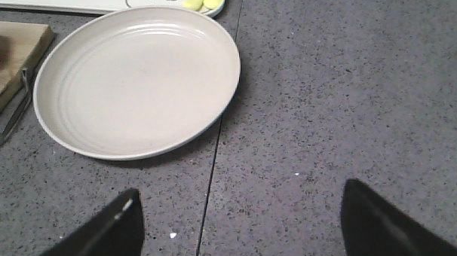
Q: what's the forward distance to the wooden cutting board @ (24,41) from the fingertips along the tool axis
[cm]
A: 31.2 centimeters.
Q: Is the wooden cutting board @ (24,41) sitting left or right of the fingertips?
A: Left.
